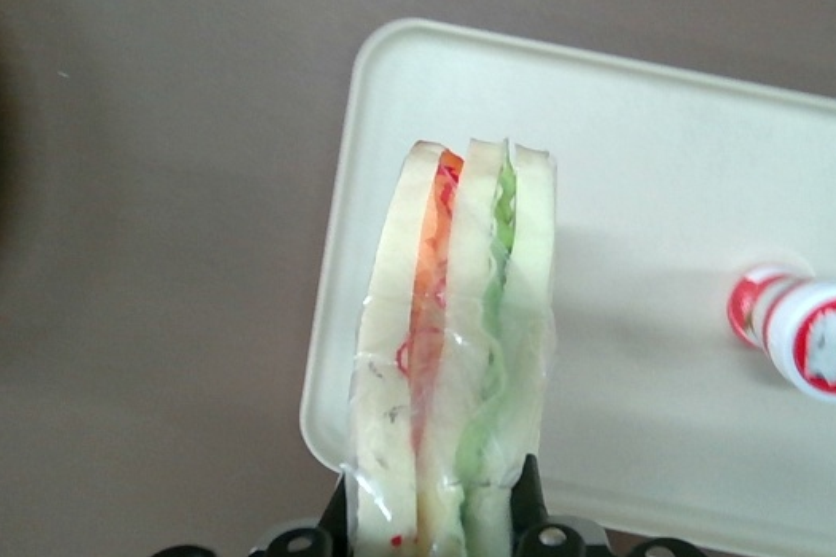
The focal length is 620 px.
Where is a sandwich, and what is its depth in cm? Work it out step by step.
Position in the image: (454, 334)
Edges: (354, 378), (541, 403)
Apparent span = sqrt((541 - 354)**2 + (403 - 378)**2) = 189 px
Real span ~ 4.4 cm
Depth = focal length * real span / apparent span = 620 * 4.4 / 189 = 14.4 cm
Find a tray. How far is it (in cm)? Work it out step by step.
Position in the image: (698, 179)
Edges: (611, 525), (698, 74)
Apparent span = sqrt((698 - 611)**2 + (525 - 74)**2) = 459 px
Real span ~ 26.3 cm
Depth = focal length * real span / apparent span = 620 * 26.3 / 459 = 35.5 cm
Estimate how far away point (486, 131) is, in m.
0.341
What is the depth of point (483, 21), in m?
0.334
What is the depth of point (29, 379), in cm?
37.9
